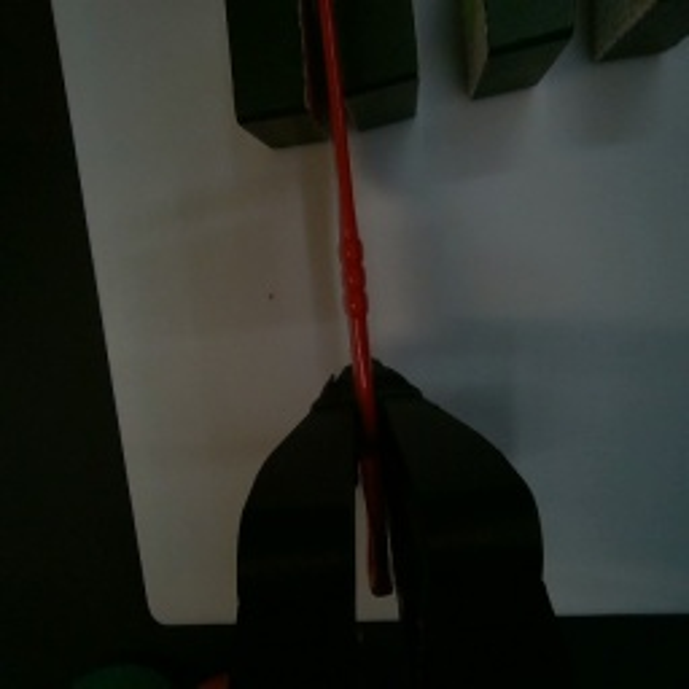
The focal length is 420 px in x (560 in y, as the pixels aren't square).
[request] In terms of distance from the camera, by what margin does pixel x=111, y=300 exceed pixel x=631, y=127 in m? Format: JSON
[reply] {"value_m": 0.03}
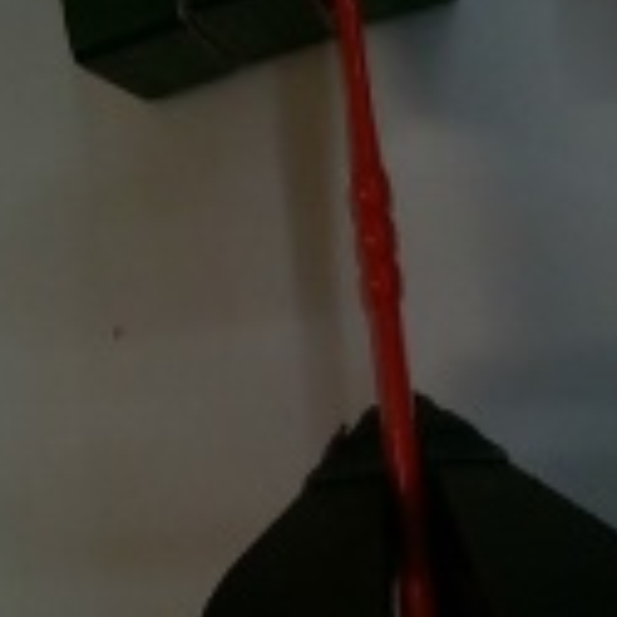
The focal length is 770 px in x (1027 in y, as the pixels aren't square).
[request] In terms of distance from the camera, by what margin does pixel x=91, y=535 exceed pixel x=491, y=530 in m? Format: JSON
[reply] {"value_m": 0.08}
